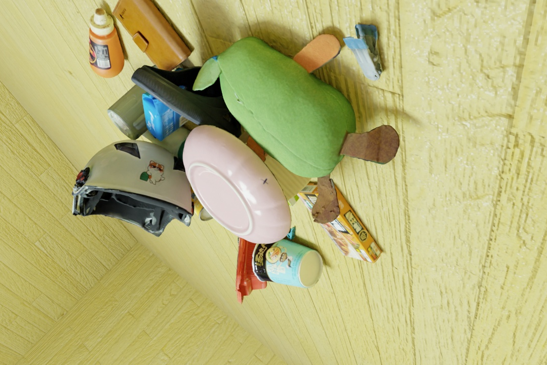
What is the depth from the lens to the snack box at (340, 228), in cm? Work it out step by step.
Opposite edges: (311, 181), (370, 262)
Real size across the view ≈ 16.0 cm
Size in the image = √((370 - 311)² + (262 - 181)²) = 100 px
Focal length ≈ 460 px
Depth = focal length · real size / size in the image = 460 · 16.0 / 100 = 73.6 cm
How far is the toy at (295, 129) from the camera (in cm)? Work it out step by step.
Opposite edges: (202, 65), (339, 214)
Real size across the view ≈ 23.6 cm
Size in the image = √((339 - 202)² + (214 - 65)²) = 202 px
Depth = focal length · real size / size in the image = 460 · 23.6 / 202 = 53.7 cm
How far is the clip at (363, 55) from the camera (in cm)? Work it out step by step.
Opposite edges: (364, 24), (371, 80)
Real size across the view ≈ 5.4 cm
Size in the image = √((371 - 364)² + (80 - 24)²) = 56 px
Depth = focal length · real size / size in the image = 460 · 5.4 / 56 = 44.4 cm
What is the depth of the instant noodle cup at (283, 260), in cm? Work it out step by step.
Opposite edges: (252, 256), (323, 268)
Real size across the view ≈ 14.9 cm
Size in the image = √((323 - 252)² + (268 - 256)²) = 72 px
Depth = focal length · real size / size in the image = 460 · 14.9 / 72 = 95.2 cm
